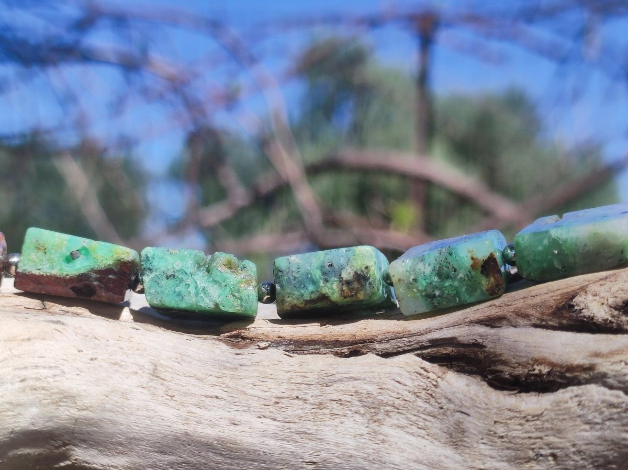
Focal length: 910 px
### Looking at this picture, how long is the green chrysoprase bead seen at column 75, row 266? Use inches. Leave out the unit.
0.6

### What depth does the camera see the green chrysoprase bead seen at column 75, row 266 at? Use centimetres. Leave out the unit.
11.6

